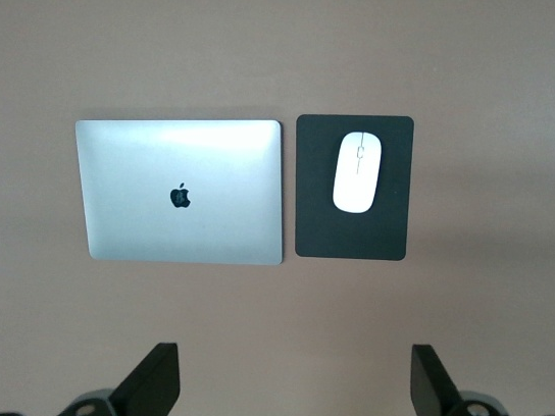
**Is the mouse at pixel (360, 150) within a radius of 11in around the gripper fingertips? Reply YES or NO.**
NO.

